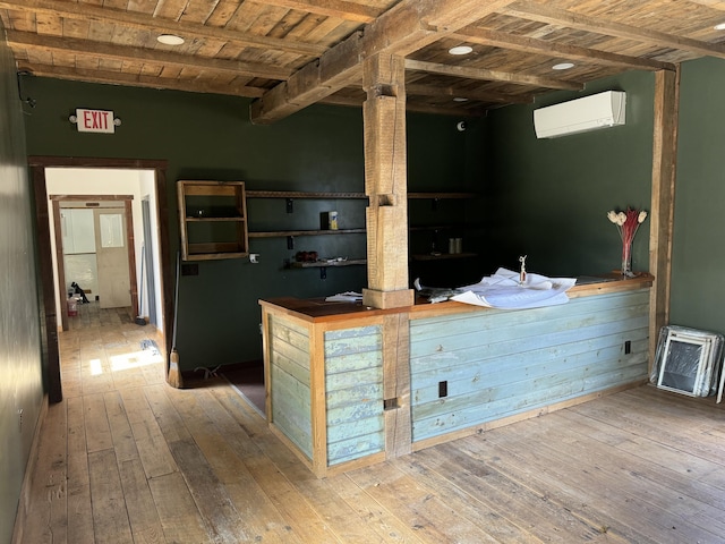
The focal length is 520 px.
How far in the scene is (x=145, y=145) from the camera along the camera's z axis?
4.53 m

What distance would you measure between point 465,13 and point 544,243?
11.0ft

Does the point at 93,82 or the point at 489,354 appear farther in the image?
the point at 93,82

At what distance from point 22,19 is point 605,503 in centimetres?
415

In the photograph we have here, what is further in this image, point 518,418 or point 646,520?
point 518,418

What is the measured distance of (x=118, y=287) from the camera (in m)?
9.30

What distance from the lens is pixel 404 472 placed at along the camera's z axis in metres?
3.01

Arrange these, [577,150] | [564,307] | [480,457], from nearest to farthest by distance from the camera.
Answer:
[480,457] → [564,307] → [577,150]

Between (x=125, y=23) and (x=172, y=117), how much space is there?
1723mm

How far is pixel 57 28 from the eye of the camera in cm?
318

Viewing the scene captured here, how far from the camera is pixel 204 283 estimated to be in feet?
15.9

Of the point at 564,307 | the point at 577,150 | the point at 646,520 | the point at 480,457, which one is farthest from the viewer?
the point at 577,150

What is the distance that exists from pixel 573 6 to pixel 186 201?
3396 millimetres

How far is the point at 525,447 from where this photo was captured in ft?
10.8

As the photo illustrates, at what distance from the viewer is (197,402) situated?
421cm

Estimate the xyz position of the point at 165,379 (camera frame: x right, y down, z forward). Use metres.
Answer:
(-1.79, 0.98, 4.77)

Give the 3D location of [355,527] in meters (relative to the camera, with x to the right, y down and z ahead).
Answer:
(-0.03, 1.21, 2.47)

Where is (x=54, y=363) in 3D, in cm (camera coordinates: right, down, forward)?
(-254, 75, 431)

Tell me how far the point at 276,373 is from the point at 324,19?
7.28 ft

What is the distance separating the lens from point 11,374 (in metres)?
2.47

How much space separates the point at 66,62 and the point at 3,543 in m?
3.31

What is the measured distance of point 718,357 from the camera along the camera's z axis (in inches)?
161

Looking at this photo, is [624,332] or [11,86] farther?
[624,332]
